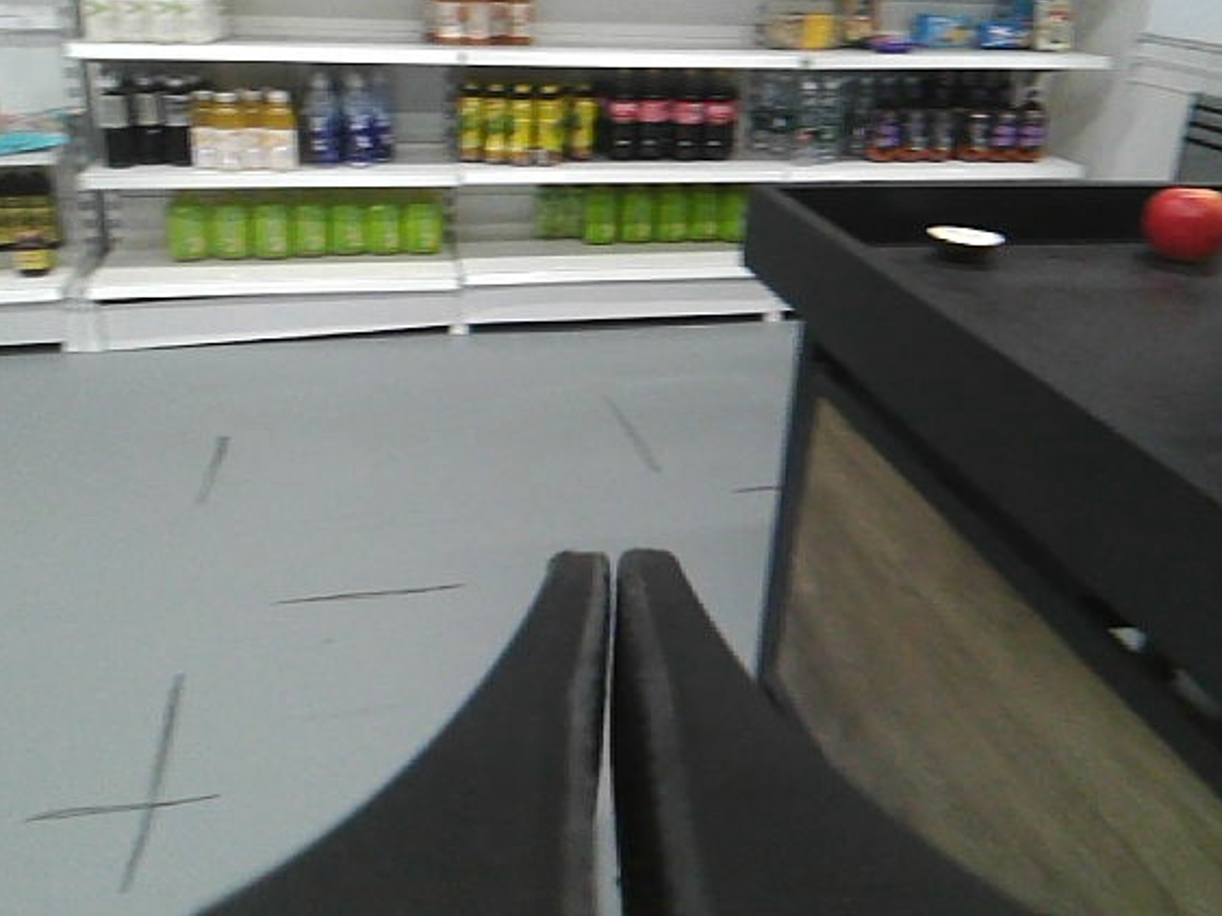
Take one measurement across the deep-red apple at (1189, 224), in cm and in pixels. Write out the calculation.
Actual size ≈ 8.5 cm
Edge pixels: (1189, 187), (1189, 261)
Size in pixels = 261 - 187 = 74 px
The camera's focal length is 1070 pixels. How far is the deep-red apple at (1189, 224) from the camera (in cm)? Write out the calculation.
Distance from the camera = focal length · actual size / size in pixels = 1070 · 8.5 / 74 = 122.9 cm
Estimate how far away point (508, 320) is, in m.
2.84
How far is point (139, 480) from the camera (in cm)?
204.5
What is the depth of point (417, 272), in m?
2.82
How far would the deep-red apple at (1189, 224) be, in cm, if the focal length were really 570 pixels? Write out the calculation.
Distance from the camera = focal length · actual size / size in pixels = 570 · 8.5 / 74 = 65.5 cm
